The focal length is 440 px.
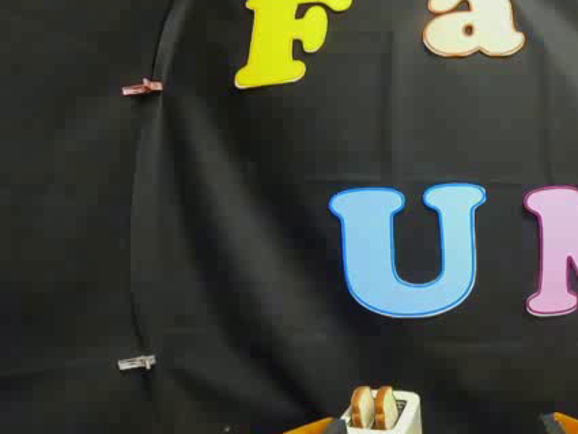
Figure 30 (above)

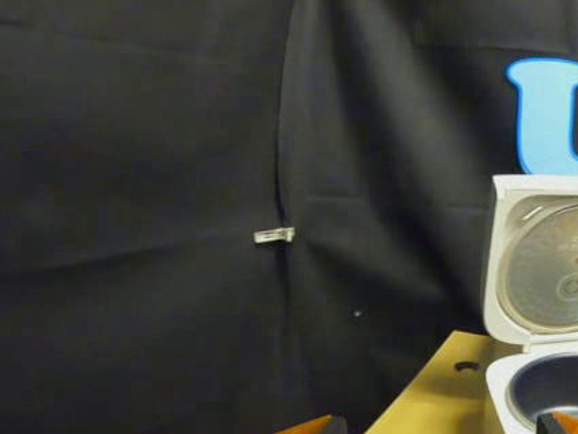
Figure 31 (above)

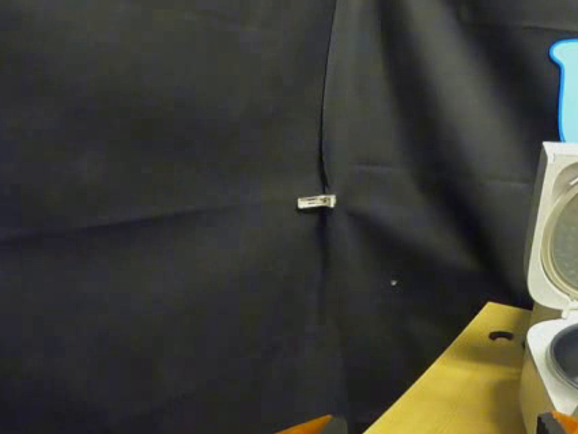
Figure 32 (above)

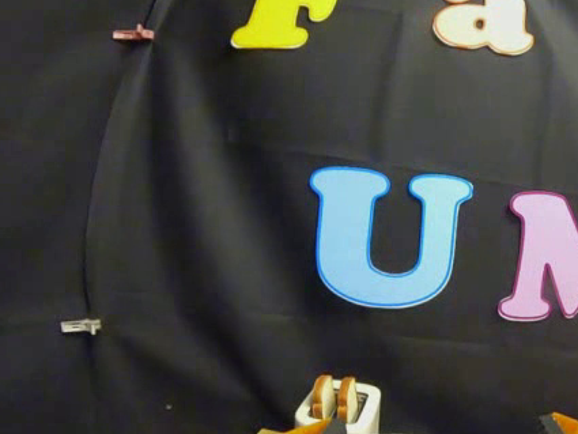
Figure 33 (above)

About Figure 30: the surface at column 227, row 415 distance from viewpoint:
97.1 centimetres
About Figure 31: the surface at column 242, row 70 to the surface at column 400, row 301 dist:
66.3 centimetres
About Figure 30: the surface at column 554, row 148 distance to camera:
76.1 centimetres
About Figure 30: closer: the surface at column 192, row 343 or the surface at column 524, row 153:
the surface at column 524, row 153
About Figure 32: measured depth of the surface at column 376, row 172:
96.1 centimetres
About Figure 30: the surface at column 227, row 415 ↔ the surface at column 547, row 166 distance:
98.9 centimetres
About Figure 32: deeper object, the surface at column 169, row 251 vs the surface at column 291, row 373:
the surface at column 291, row 373
